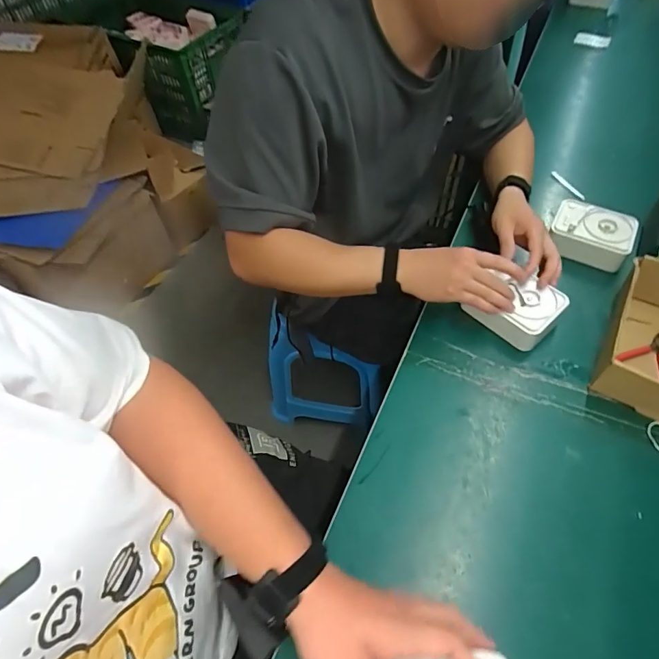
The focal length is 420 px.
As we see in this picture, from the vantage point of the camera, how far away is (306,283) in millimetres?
596

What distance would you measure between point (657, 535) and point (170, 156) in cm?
166.1

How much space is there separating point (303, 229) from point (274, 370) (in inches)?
24.14

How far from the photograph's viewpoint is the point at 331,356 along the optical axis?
977 millimetres

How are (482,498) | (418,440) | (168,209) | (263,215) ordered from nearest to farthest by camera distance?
(482,498) → (418,440) → (263,215) → (168,209)

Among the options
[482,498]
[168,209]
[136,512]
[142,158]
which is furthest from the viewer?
[168,209]

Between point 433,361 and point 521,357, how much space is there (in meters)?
0.127

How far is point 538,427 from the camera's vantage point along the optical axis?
19.69 inches

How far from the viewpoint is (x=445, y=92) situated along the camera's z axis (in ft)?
2.120

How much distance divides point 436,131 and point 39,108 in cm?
149.8

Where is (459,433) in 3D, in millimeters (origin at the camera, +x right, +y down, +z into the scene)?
(167, 133, 507)

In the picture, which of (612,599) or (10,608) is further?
(612,599)

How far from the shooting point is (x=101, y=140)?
145.5 cm

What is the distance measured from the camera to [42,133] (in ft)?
4.996

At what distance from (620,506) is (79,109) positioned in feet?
6.036

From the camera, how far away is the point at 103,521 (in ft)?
0.869

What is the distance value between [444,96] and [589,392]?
484 millimetres

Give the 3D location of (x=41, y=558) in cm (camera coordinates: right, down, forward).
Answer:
(-14.6, 12.0, 22.8)

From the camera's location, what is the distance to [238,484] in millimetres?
367

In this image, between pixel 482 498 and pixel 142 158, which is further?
pixel 142 158

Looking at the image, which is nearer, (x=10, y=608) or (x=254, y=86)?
(x=10, y=608)

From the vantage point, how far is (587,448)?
48.0 cm

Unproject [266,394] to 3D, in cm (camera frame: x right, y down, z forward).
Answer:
(-19.0, 21.3, 136.3)
